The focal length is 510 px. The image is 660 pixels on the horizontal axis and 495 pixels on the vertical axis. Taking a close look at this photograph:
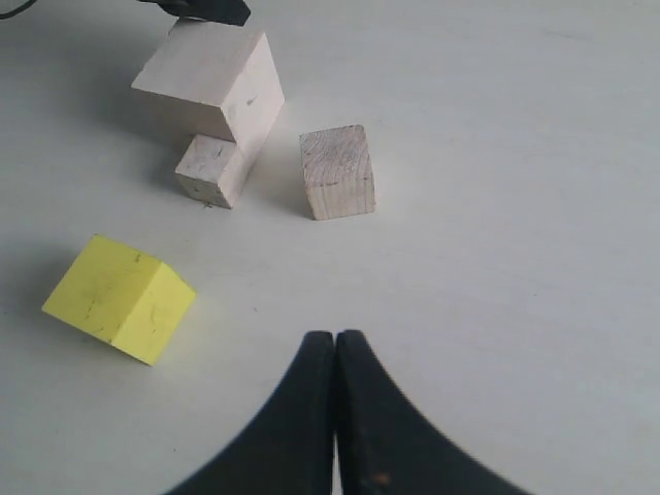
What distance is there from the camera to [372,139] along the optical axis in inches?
17.16

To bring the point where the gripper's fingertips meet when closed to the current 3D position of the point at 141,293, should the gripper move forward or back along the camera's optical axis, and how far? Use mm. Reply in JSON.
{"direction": "forward", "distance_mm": 208}

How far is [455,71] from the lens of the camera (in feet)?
1.50

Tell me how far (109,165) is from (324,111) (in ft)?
0.66

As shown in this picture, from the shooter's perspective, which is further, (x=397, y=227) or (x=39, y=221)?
(x=39, y=221)

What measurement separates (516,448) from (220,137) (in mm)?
298

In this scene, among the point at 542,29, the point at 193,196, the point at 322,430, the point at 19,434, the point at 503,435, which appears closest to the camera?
the point at 322,430

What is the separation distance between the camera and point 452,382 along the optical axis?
33.3cm

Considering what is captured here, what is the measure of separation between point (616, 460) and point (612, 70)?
1.019ft

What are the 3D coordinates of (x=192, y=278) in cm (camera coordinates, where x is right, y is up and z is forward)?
(-10.5, -4.0, 39.6)

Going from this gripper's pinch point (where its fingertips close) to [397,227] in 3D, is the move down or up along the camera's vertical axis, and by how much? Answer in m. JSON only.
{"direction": "up", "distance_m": 0.034}

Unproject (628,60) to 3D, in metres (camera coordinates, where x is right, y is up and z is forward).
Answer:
(0.257, 0.143, 0.439)

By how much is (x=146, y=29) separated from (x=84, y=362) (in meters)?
0.35

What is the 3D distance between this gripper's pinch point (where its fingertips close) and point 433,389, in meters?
0.23

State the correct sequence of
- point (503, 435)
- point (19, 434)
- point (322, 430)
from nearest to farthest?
point (322, 430)
point (503, 435)
point (19, 434)

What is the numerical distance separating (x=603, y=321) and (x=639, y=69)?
231 millimetres

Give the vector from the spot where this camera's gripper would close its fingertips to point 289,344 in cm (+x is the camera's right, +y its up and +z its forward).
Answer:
(-2.9, -4.9, 24.0)

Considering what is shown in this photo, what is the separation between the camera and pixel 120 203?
441mm

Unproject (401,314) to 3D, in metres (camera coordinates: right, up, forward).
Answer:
(0.052, -0.061, 0.360)

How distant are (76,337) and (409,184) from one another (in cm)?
28.2

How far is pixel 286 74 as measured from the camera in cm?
48.6

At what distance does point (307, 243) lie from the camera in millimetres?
397

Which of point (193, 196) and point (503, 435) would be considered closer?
point (503, 435)

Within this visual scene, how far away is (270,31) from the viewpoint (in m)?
0.52

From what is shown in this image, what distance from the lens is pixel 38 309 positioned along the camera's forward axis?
0.40m

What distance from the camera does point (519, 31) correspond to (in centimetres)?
47.1

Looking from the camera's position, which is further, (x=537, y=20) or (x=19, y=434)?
(x=537, y=20)
